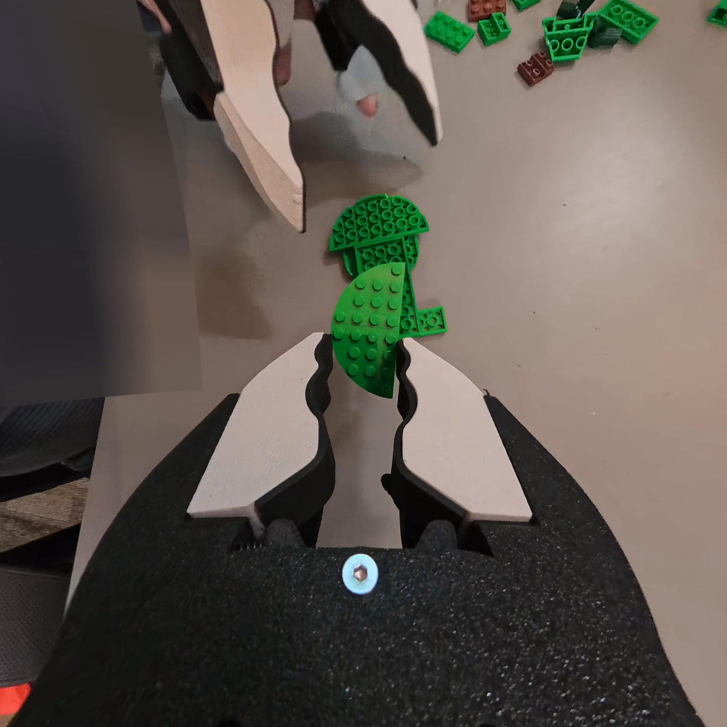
**Question:** How much farther from the viewer is the flat green assembly seen at <377, 228> than pixel <273, 114> (centimeters)? Just the number.
**Answer:** 7.1

**Question:** How much farther from the viewer is pixel <601, 21> than pixel <406, 581> (centimeters)? Just the number.
**Answer:** 13.9

**Question:** Tell me how far into the scene the desk seen at <551, 275> sits, measured from the camera. In centimeters, please. Just the number.
**Answer:** 18.3

**Question:** Depth to pixel <467, 138>, please. In centimeters, please. Just the number.
**Answer:** 20.1

**Question:** Depth to pixel <371, 431>, please. In centimeters, please. Just the number.
**Answer:** 18.9

**Question:** Depth to pixel <700, 334>, please. In centimeters, please. Just the number.
**Answer:** 16.7

**Question:** Guess how far pixel <93, 476> is from the lens. In centimeters, please. Just the number.
**Answer:** 21.6

